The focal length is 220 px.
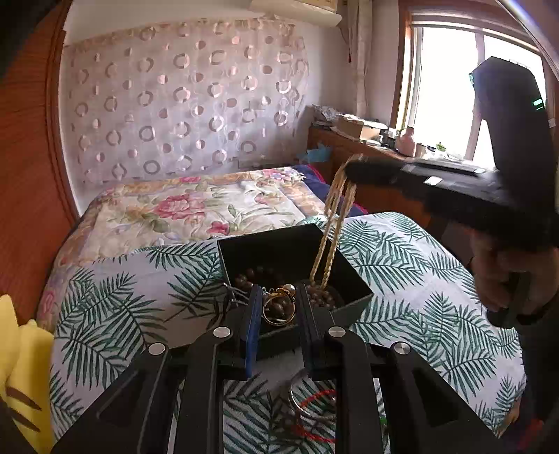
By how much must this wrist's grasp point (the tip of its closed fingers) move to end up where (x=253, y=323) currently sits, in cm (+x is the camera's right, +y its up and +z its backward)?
(-1.1, -0.3, 4.2)

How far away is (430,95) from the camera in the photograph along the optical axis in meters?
1.200

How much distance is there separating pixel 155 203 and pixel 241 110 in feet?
4.070

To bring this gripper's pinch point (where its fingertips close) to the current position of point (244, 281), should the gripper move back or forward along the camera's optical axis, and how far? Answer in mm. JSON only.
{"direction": "forward", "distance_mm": 101}

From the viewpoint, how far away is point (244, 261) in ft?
0.838

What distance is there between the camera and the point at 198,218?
2.885 ft

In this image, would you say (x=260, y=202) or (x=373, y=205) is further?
(x=373, y=205)

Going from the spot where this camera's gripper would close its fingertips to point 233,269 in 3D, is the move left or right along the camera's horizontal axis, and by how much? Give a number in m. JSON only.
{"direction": "left", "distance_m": 0.054}

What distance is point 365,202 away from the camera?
159.7 cm

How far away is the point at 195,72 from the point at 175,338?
6.424 ft

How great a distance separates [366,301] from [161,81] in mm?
2011

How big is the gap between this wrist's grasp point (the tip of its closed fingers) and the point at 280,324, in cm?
6.3

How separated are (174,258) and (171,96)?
70.20 inches

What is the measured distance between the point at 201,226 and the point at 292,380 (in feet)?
2.478

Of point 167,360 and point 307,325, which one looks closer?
point 167,360

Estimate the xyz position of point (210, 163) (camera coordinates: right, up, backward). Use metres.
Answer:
(-0.651, 0.693, -1.866)

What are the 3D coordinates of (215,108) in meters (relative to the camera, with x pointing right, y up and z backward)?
(-0.560, 1.134, -1.587)

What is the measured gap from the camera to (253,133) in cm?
185.2

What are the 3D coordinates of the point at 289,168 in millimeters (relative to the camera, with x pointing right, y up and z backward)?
(72, 473, -1427)

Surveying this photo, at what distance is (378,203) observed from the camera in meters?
1.485

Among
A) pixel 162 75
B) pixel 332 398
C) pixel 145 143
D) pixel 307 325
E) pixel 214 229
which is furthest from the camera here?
pixel 145 143

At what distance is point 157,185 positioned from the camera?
112.4cm

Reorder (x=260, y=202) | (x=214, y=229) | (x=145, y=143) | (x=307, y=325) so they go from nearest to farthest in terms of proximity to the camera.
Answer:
(x=307, y=325)
(x=214, y=229)
(x=260, y=202)
(x=145, y=143)

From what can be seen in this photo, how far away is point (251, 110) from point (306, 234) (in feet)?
6.142

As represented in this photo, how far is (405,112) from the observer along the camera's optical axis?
148.0cm

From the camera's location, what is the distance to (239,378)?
0.216 ft

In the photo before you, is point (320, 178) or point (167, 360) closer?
point (167, 360)
